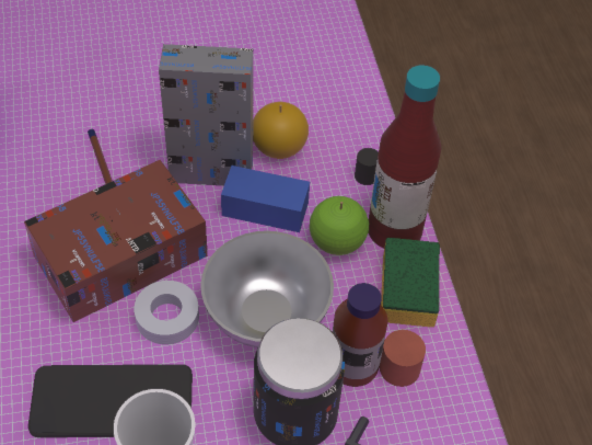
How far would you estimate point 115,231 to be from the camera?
102.2 cm

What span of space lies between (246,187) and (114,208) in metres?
0.146

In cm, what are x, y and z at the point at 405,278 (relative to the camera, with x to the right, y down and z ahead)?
(11.0, 5.7, 103.7)

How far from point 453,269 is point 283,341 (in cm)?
98.7

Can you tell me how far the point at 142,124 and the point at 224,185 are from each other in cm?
16.3

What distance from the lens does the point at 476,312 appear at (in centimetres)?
178.3

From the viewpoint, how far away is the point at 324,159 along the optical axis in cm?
117.2

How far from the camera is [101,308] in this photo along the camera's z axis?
40.88 inches

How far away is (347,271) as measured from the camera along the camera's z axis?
108.0 cm

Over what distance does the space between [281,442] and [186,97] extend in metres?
0.355

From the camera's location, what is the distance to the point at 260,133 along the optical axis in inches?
44.58

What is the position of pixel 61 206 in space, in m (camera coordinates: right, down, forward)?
(-0.241, -0.016, 1.039)

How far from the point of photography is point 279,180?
110.3 centimetres

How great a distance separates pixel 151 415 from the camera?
0.897 m
